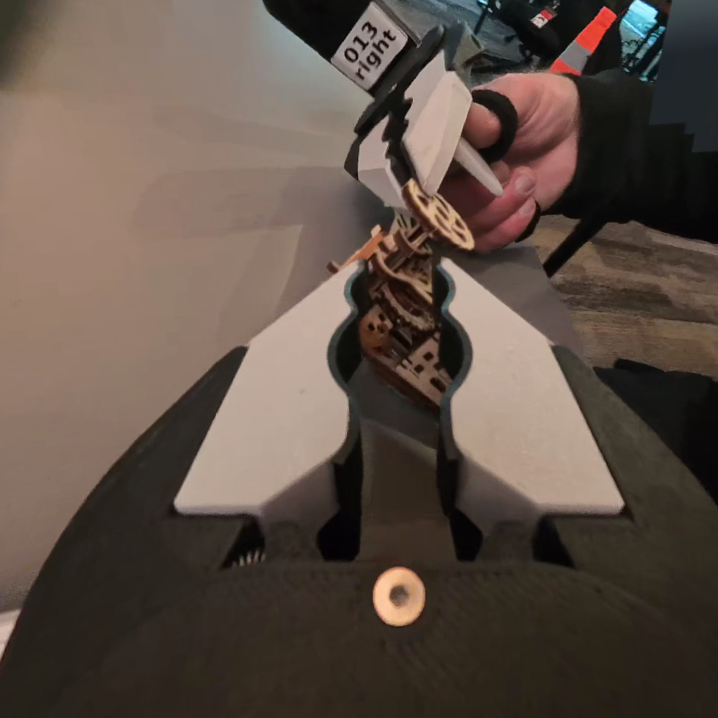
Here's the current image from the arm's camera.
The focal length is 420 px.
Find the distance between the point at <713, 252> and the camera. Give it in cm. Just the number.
203.3
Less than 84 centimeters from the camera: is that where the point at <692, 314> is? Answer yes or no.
No
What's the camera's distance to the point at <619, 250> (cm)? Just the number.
173.9
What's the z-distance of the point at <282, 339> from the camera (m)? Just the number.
0.099
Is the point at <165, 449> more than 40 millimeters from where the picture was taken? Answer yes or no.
Yes
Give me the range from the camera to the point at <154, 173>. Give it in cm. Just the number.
23.0
